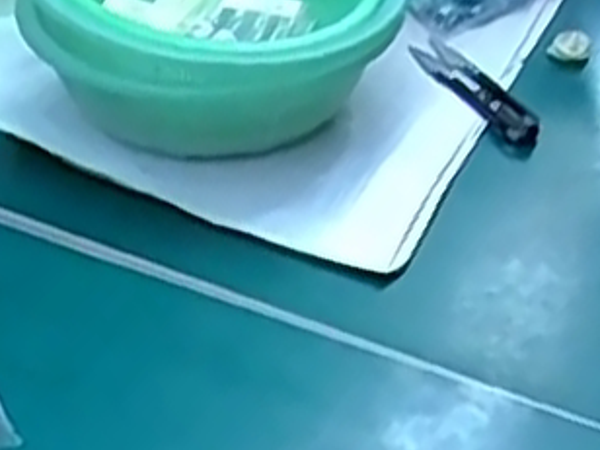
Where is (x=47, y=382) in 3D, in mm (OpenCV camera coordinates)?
(-99, 62, 494)

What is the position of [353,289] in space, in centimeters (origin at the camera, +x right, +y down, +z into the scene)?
(2.3, 2.7, 55.0)

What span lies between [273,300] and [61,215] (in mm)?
115

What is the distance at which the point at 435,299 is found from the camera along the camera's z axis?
0.551 m

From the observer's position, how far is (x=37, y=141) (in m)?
0.619

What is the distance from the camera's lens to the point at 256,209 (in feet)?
1.907

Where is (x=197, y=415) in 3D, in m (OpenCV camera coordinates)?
(-0.040, 0.074, 0.492)

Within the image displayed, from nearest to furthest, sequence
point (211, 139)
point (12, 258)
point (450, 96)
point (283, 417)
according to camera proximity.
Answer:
point (283, 417) < point (12, 258) < point (211, 139) < point (450, 96)

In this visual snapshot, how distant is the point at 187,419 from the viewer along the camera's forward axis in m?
0.491

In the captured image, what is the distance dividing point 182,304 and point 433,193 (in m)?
0.133

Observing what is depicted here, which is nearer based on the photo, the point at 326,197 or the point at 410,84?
the point at 326,197

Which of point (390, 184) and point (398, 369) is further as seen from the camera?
point (390, 184)

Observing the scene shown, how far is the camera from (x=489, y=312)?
0.549 m

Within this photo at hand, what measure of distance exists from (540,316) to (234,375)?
0.433ft

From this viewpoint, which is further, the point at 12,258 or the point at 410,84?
the point at 410,84

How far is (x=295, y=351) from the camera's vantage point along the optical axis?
0.517 meters

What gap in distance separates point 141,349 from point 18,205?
0.389 ft

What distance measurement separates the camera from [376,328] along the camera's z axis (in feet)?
1.743

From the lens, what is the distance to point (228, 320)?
0.532 meters

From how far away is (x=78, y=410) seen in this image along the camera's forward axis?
19.14 inches

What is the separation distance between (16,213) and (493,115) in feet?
0.800

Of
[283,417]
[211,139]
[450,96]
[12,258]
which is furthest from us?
[450,96]

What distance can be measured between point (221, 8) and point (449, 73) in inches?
5.13
